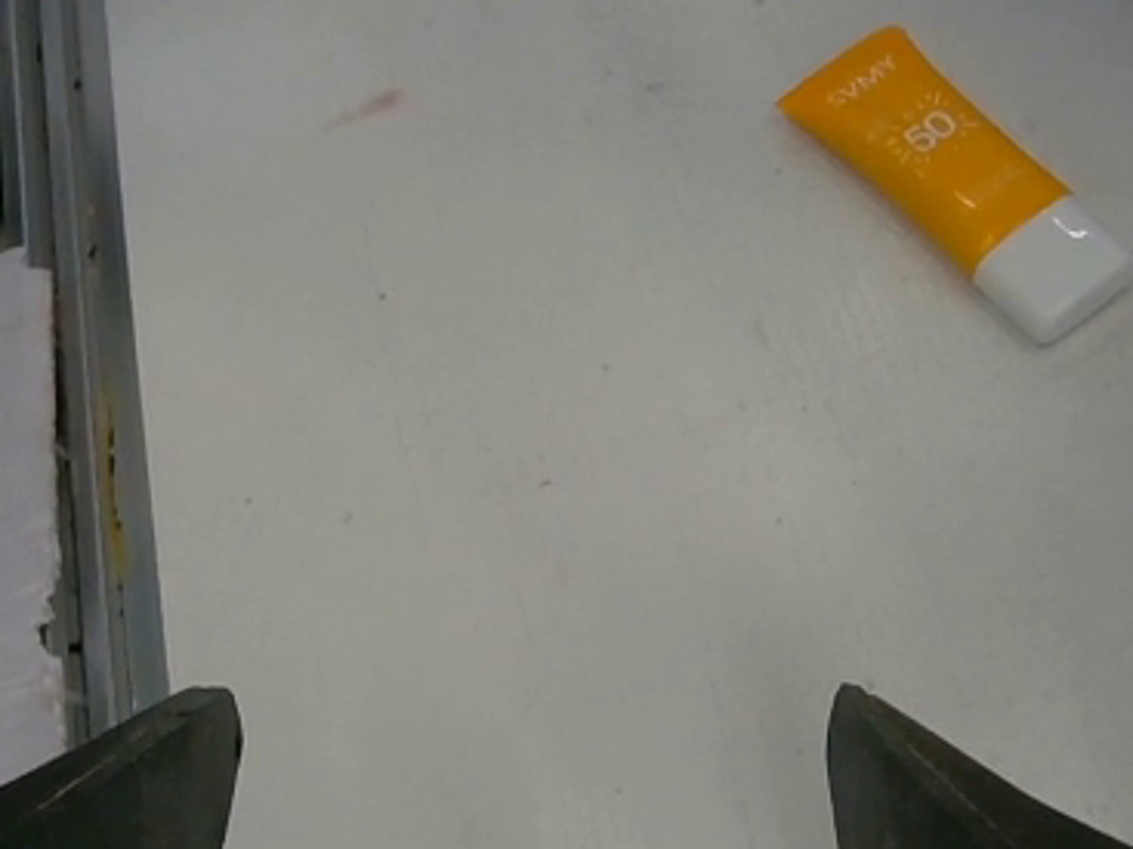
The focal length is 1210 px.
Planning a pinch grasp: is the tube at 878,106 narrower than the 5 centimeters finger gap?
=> yes
